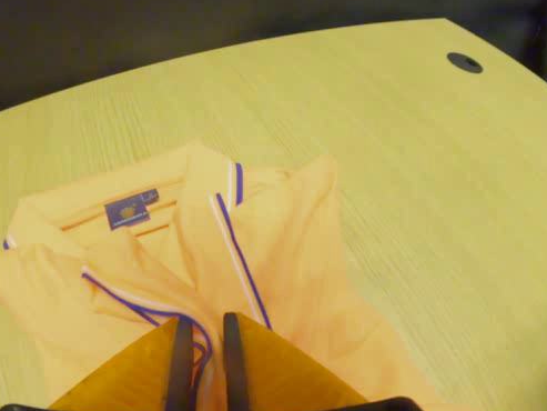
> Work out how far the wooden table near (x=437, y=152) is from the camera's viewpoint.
29.9 centimetres.
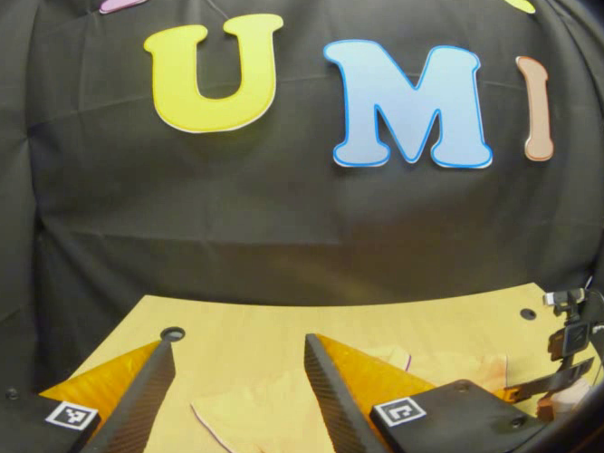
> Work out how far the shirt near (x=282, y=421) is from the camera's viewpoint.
37.6 centimetres.
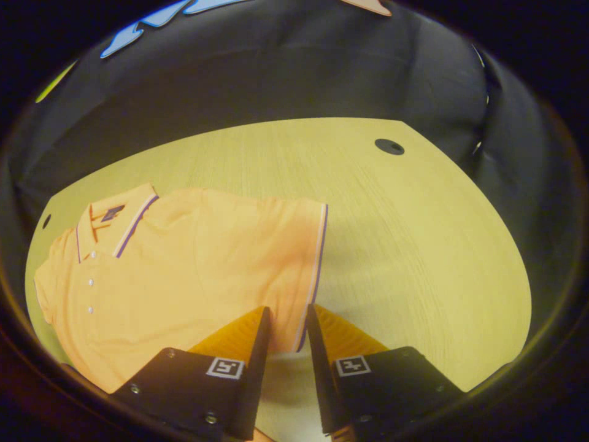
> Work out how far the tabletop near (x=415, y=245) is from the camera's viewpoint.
16.9 centimetres.
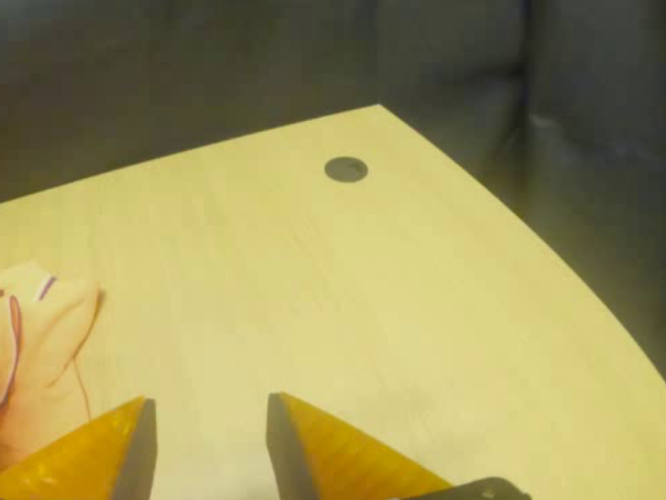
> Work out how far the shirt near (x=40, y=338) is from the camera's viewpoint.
32.2 centimetres.
